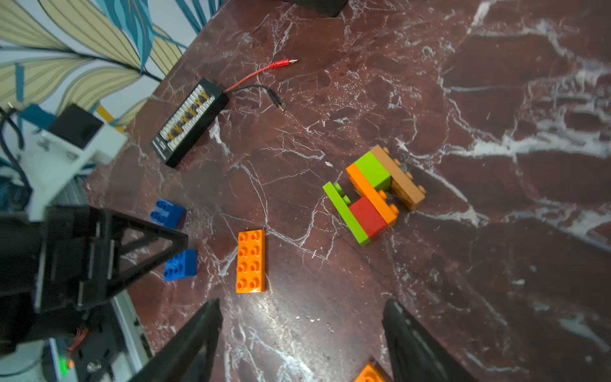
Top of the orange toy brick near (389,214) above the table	32 mm.
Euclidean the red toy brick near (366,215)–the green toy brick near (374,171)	40 mm.
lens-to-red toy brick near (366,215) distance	197 mm.
